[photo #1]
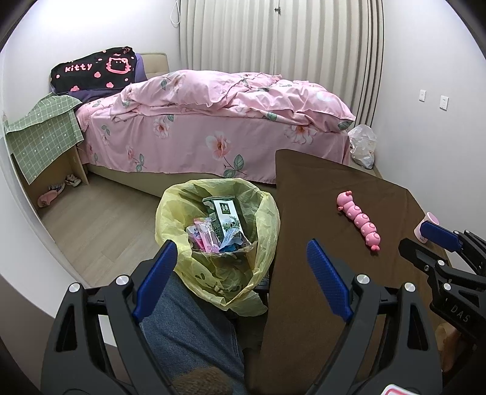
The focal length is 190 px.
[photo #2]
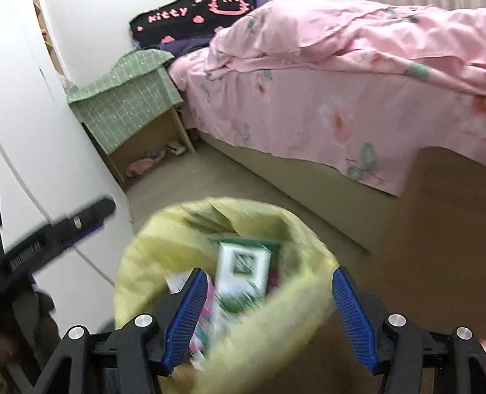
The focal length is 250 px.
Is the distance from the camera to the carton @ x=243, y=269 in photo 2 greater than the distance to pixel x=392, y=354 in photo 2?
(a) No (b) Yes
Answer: (b) Yes
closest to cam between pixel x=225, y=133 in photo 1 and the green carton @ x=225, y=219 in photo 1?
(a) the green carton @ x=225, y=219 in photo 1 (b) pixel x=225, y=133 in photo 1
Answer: (a) the green carton @ x=225, y=219 in photo 1
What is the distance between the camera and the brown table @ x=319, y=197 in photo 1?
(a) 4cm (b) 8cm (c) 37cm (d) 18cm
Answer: (c) 37cm
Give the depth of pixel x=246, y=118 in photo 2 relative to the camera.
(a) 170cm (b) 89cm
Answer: (b) 89cm
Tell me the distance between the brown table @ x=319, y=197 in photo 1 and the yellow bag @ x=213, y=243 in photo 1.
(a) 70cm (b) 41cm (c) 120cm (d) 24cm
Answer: (d) 24cm
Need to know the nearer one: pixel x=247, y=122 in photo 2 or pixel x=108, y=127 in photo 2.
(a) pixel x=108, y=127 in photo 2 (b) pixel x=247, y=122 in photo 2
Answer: (b) pixel x=247, y=122 in photo 2
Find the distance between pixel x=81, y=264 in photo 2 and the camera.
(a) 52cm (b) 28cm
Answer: (a) 52cm
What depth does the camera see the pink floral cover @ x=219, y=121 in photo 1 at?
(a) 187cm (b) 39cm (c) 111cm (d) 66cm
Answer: (d) 66cm
